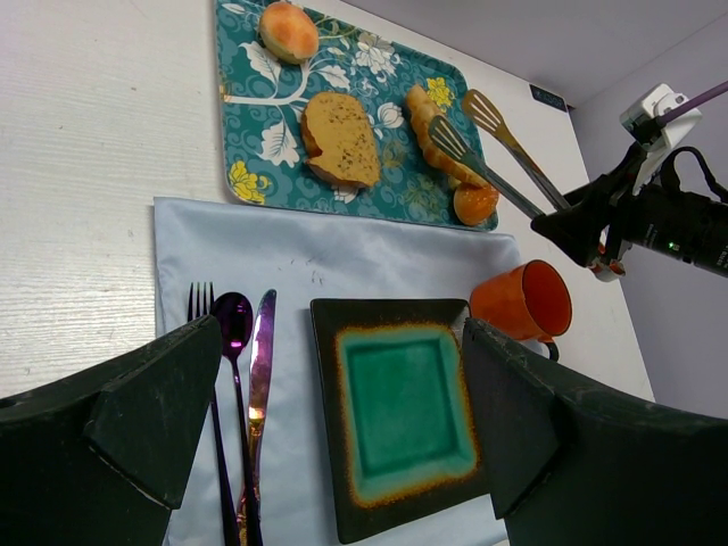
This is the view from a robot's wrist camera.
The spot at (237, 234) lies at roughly 40.5 centimetres from the camera.
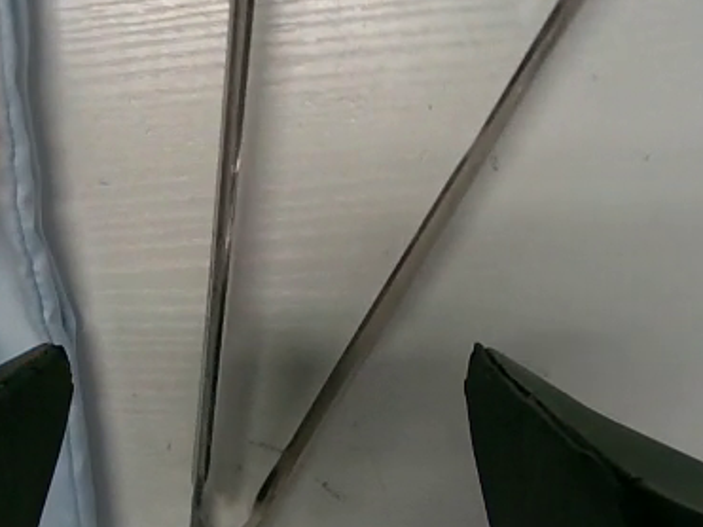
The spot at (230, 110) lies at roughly 21.8 centimetres from the camera.
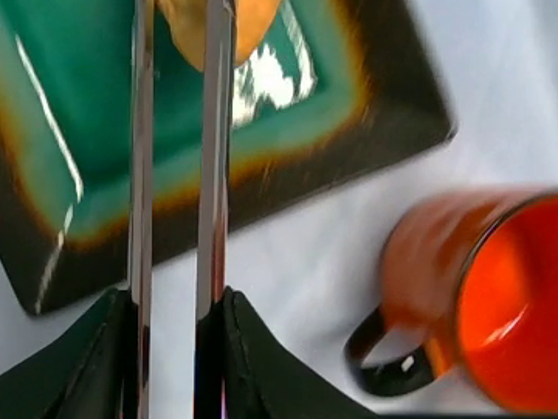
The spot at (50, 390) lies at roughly 8.1 centimetres from the camera.
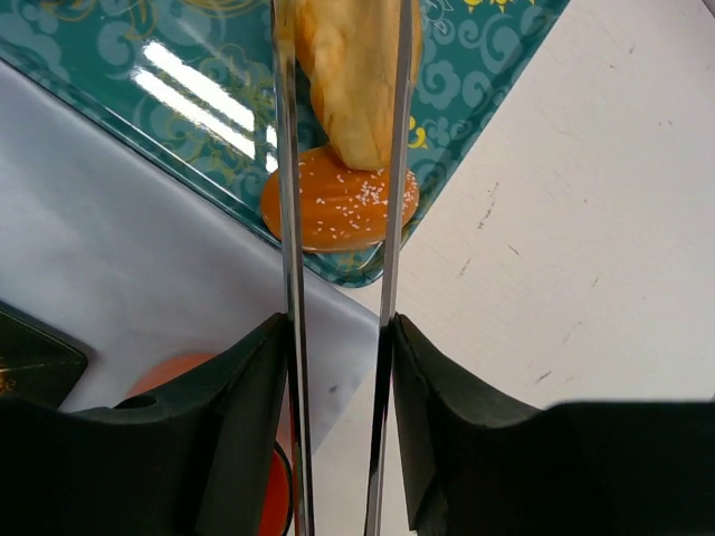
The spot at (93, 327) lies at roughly 22.4 centimetres from the camera.
